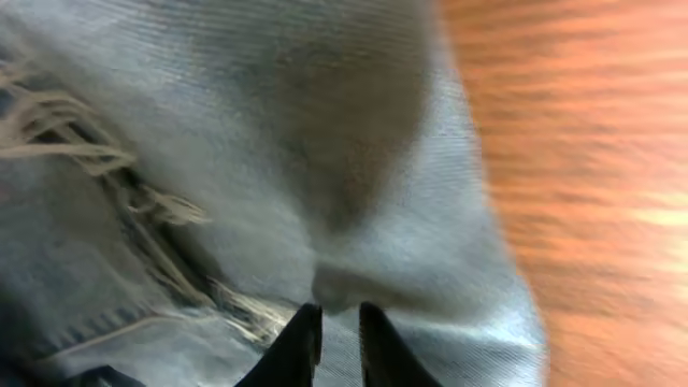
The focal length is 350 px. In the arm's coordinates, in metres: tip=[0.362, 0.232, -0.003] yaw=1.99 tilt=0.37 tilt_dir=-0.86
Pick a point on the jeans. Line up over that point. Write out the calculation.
Jeans: pixel (281, 105)
Going straight down, the gripper lands at: (345, 309)
Gap right in the picture ≈ -0.015 m
Gap up in the picture ≈ 0.057 m
Picture right, in the arm's axes = (cos(yaw), sin(yaw)) = (cos(1.99), sin(1.99)) = (-0.407, 0.913)
Picture up, in the arm's axes = (-sin(yaw), cos(yaw)) = (-0.913, -0.407)
Move = gap right × picture right + gap up × picture up = -0.015 × (-0.407, 0.913) + 0.057 × (-0.913, -0.407) = (-0.046, -0.037) m
New position = tip + move = (0.362, 0.232) + (-0.046, -0.037) = (0.316, 0.195) m
Distance to move = √((-0.046)² + (-0.037)²) = 0.059 m
Already lined up (within 0.02 m)? 0.059 ≥ 0.02, so no
